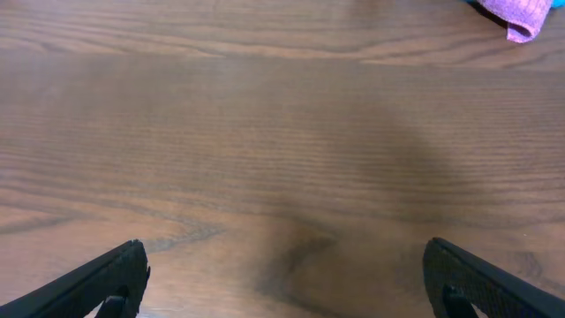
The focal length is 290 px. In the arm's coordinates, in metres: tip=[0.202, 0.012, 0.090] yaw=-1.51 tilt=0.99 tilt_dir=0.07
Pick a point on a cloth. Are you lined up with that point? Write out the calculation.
Cloth: pixel (515, 13)
Going straight down, the gripper lands at: (282, 299)
Gap right in the picture ~ 0.240 m
Gap up in the picture ~ 0.262 m
Picture right, in the arm's axes = (cos(yaw), sin(yaw)) = (cos(-1.51), sin(-1.51)) = (0.061, -0.998)
Picture up, in the arm's axes = (-sin(yaw), cos(yaw)) = (0.998, 0.061)
Move = gap right * picture right + gap up * picture up = 0.240 * (0.061, -0.998) + 0.262 * (0.998, 0.061) = (0.276, -0.224) m
Goal = tip + move = (0.202, 0.012) + (0.276, -0.224) = (0.478, -0.212) m
Distance to move = sqrt(0.276**2 + (-0.224)**2) = 0.355 m
Lined up (within 0.02 m)? 0.355 >= 0.02, so no
